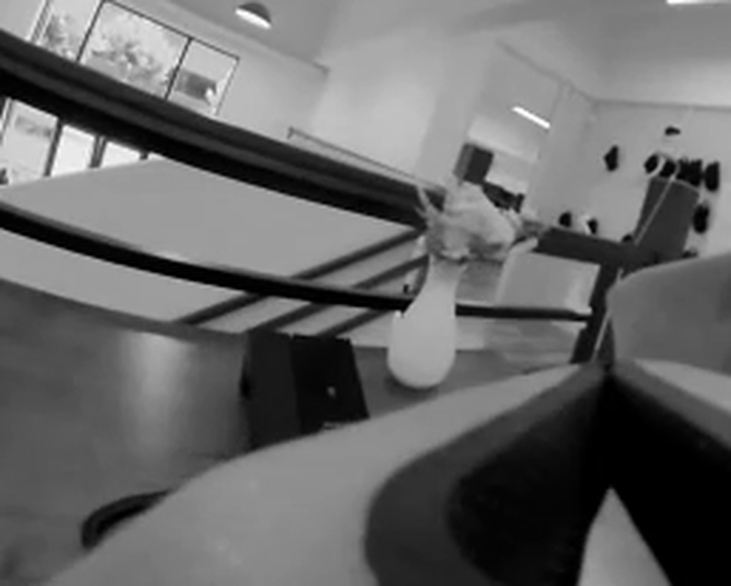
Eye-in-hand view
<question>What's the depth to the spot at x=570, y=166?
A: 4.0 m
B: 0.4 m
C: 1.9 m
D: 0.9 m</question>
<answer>A</answer>
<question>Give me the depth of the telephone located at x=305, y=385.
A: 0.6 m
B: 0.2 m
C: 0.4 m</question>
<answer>A</answer>
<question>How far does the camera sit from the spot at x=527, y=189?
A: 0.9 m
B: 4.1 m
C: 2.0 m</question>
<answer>B</answer>
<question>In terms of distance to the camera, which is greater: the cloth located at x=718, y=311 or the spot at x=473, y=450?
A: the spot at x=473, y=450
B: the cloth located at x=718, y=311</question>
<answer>B</answer>
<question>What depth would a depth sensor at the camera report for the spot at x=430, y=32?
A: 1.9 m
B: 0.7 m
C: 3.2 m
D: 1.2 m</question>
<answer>C</answer>
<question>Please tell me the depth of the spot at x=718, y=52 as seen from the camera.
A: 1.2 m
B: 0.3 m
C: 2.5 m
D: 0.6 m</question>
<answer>C</answer>
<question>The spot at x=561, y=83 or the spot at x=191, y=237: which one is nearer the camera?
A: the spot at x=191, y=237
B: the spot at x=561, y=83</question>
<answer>A</answer>
